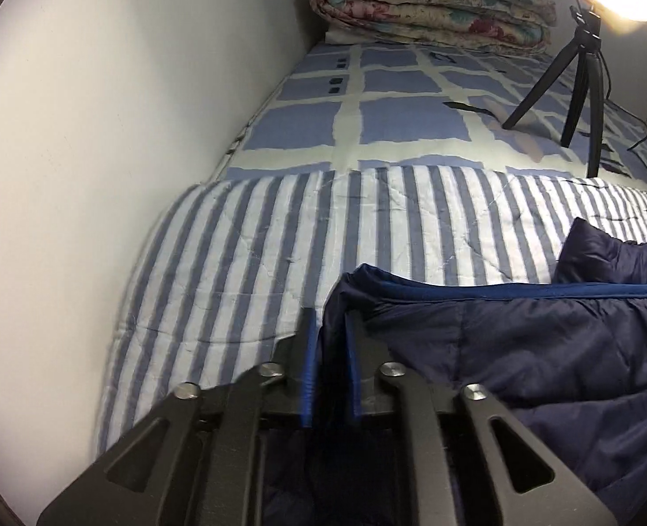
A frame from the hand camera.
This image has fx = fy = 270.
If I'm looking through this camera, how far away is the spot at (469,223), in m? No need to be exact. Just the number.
0.16
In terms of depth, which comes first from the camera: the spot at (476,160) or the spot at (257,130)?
spot at (476,160)
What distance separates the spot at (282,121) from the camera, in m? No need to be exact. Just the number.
0.31
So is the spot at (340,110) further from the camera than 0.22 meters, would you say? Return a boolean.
true
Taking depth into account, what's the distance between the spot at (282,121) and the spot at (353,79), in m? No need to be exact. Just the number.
0.17
